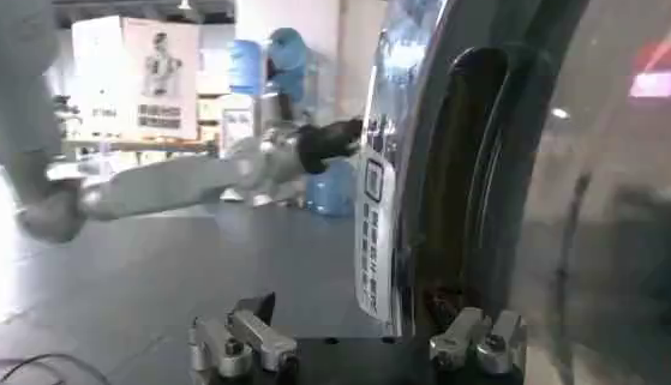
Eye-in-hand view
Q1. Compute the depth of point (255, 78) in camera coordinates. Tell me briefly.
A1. The distance from the camera to point (255, 78) is 155 cm.

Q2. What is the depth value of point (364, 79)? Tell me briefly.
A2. Point (364, 79) is at a depth of 147 cm.

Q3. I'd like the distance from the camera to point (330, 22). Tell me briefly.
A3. Point (330, 22) has a depth from the camera of 145 cm.

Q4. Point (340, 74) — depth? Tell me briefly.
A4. The image puts point (340, 74) at a depth of 147 cm.

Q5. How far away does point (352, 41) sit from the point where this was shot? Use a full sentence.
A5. Seen from the camera, point (352, 41) lies at a depth of 145 cm.

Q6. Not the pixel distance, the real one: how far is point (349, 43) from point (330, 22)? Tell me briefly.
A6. distance from point (349, 43) to point (330, 22) is roughly 10 cm

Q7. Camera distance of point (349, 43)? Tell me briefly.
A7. Point (349, 43) sits 146 cm from the camera.

